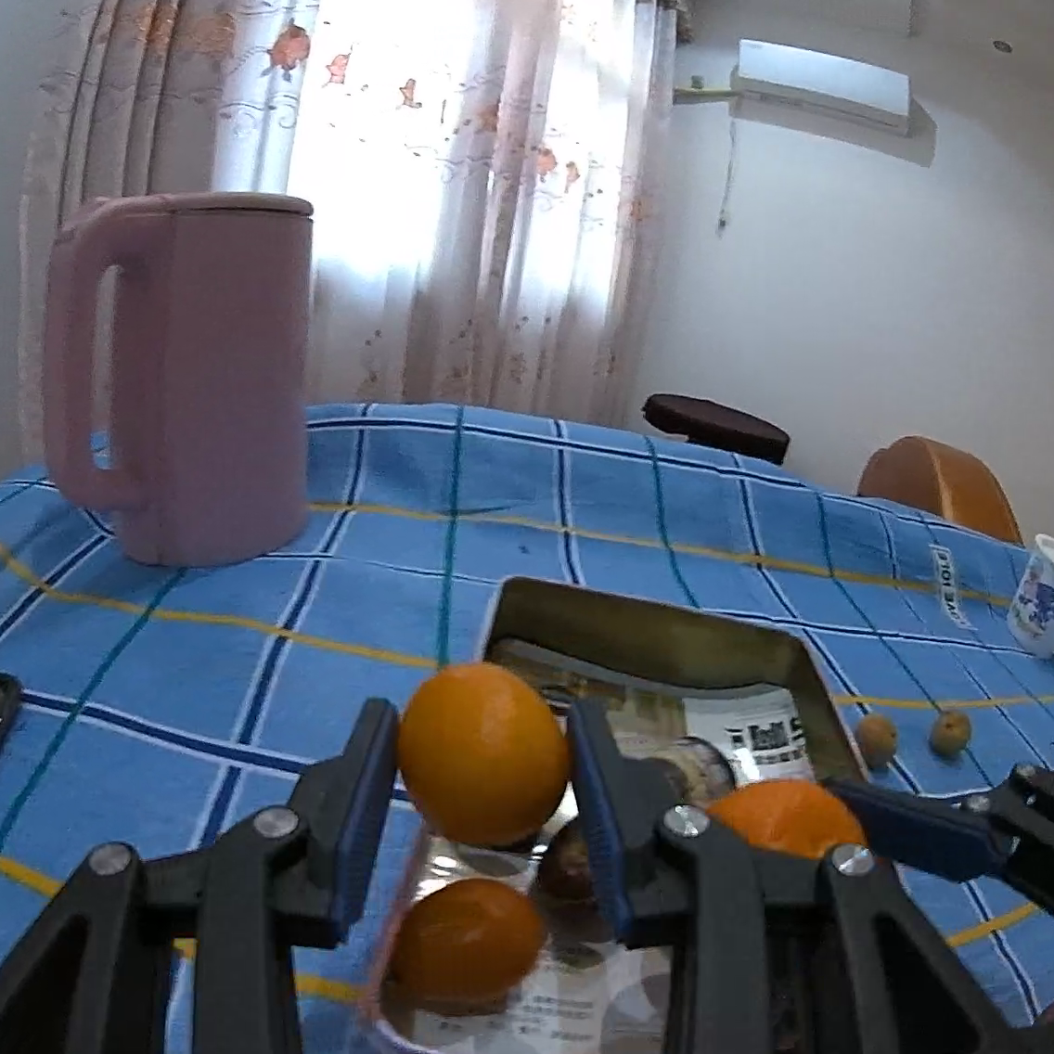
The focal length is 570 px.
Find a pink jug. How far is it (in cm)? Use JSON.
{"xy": [206, 479], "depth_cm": 28.4}
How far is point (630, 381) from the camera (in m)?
2.348
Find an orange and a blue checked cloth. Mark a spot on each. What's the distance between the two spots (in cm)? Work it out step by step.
Orange: at (484, 751), depth ≈ 10.2 cm
Blue checked cloth: at (180, 697), depth ≈ 20.7 cm
Offset across the image ≈ 12.6 cm
Depth offset = 20.7 - 10.2 = 10.5 cm
Total distance = √(offset across the image² + depth offset²) = √(12.6² + 10.5²) = 16.4 cm
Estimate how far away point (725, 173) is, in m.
1.908
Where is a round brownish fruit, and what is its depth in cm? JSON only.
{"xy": [469, 944], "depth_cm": 11.4}
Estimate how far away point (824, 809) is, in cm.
10.1
